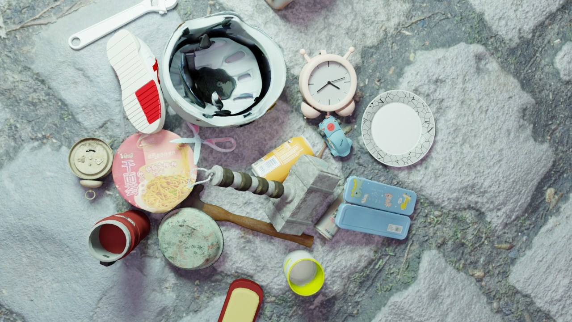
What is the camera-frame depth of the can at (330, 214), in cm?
98.2
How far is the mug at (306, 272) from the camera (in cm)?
94.4
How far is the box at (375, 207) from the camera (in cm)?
97.4
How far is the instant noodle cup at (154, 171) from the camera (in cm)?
92.1
